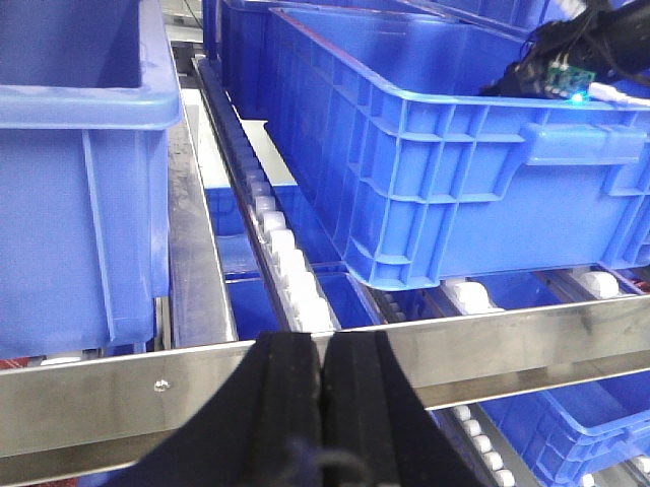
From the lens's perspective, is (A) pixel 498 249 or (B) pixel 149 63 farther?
(A) pixel 498 249

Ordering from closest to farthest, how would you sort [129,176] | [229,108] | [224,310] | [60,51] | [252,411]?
[252,411], [129,176], [224,310], [60,51], [229,108]

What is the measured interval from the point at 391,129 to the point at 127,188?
0.182 m

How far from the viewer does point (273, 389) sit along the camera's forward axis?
90 millimetres

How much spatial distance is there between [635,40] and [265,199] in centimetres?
36.2

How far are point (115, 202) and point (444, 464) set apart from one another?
23.3cm

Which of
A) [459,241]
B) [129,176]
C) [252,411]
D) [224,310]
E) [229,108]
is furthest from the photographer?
[229,108]

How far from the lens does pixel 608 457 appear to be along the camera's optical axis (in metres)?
0.857

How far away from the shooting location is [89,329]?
304mm

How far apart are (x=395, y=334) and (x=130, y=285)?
7.07 inches

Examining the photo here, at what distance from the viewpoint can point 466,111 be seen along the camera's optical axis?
1.140 ft

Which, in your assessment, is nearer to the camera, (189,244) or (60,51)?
(189,244)

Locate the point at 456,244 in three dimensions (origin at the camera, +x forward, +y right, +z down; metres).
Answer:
(0.411, 0.118, 0.021)

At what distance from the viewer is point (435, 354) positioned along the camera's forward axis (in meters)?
0.370

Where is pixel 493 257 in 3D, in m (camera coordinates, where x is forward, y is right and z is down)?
(0.431, 0.156, 0.033)

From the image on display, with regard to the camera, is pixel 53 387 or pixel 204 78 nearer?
pixel 53 387

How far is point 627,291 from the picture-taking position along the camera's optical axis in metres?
0.480

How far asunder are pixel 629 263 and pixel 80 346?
0.471m

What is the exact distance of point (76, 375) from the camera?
0.274 metres

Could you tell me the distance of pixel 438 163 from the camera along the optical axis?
1.178 feet

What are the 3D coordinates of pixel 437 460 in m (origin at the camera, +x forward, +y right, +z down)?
(0.073, 0.018, 0.035)

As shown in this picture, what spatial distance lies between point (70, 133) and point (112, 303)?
0.108 meters

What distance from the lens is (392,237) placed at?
39.1 cm
